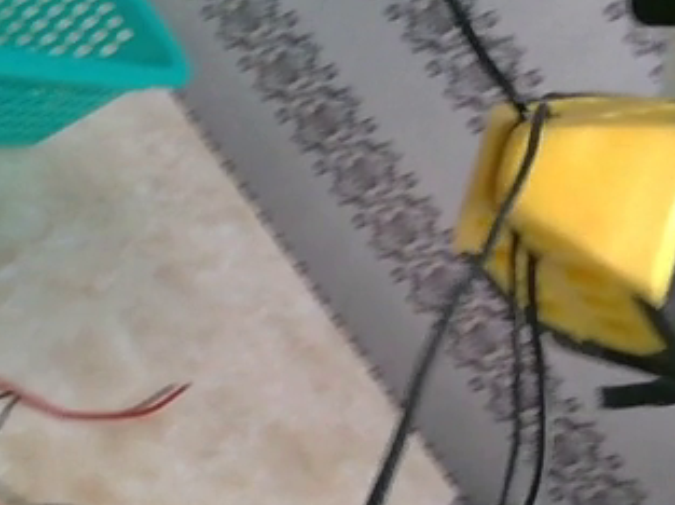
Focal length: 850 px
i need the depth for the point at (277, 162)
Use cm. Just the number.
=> 79.4
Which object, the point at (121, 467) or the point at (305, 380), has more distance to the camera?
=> point at (305, 380)
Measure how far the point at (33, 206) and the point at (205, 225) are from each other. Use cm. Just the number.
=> 16.3
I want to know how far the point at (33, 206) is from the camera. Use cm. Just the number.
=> 50.1
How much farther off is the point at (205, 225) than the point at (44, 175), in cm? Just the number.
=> 11.7
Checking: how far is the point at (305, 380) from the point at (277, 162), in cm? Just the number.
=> 25.5
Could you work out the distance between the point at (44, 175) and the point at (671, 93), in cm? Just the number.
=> 39.8
